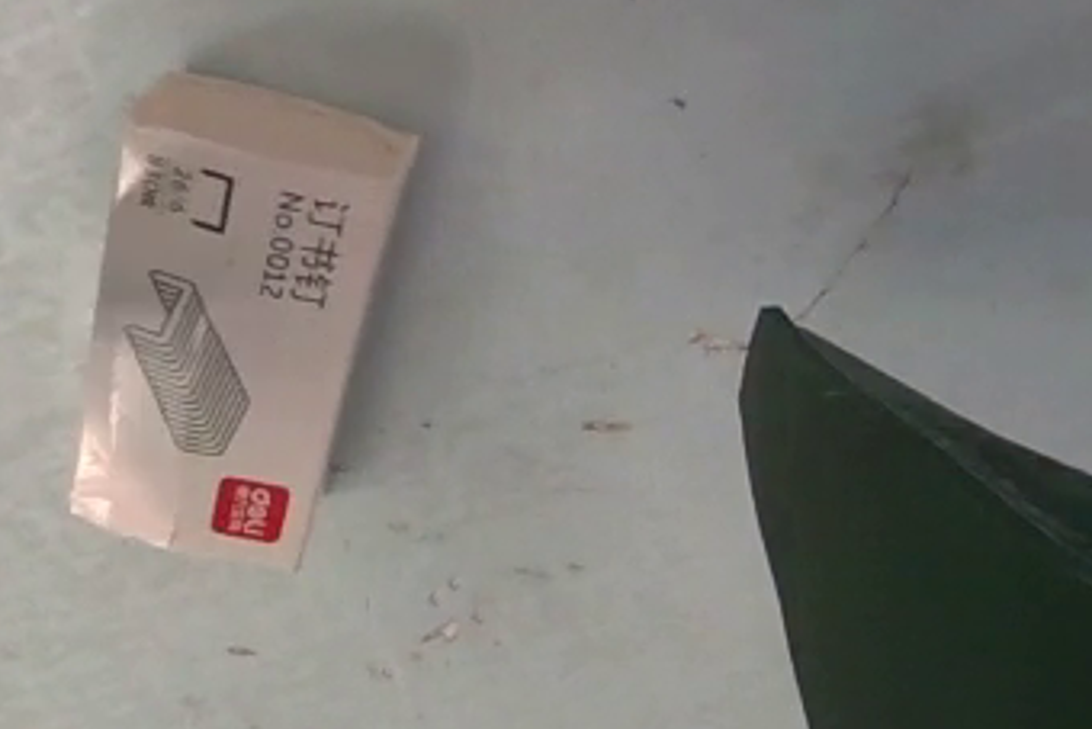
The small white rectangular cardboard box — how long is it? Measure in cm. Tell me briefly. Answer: At its longest, the small white rectangular cardboard box measures roughly 5.7 centimeters.
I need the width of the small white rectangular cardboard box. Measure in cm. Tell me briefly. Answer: The physical width of the small white rectangular cardboard box comes out to 3.0 centimeters.
